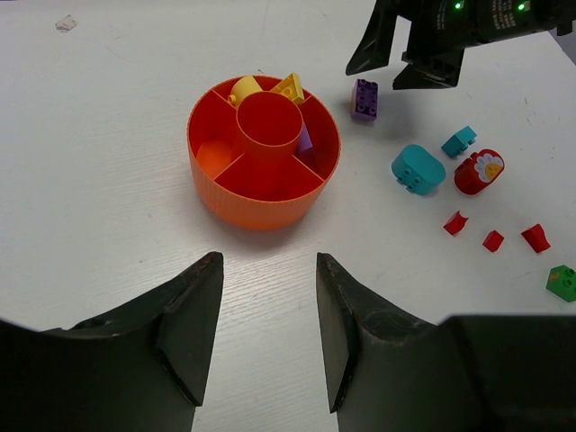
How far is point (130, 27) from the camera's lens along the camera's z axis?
0.489 m

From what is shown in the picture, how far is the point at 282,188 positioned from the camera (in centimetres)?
38.6

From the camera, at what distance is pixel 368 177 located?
18.09 inches

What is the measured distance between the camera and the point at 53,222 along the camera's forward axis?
0.366 meters

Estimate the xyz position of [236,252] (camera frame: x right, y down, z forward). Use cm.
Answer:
(-4.9, 3.6, 38.9)

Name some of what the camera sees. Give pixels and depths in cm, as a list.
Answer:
- white counter [108, 108]: 43.2 cm
- green brick [562, 282]: 42.5 cm

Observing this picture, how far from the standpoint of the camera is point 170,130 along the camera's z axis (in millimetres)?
434

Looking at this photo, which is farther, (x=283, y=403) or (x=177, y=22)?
(x=177, y=22)

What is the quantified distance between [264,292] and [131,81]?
320 mm

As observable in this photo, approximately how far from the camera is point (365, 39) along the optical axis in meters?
0.399

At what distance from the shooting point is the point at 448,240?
44.3 cm

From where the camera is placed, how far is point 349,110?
0.499 metres

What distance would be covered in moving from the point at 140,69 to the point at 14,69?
0.482 feet

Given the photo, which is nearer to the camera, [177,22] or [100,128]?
[100,128]

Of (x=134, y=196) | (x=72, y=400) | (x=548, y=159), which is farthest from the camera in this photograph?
(x=548, y=159)

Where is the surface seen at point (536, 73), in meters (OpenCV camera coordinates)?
(0.447, -0.256, 0.612)

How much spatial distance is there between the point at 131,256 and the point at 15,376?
13.75 inches

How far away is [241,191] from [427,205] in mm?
245
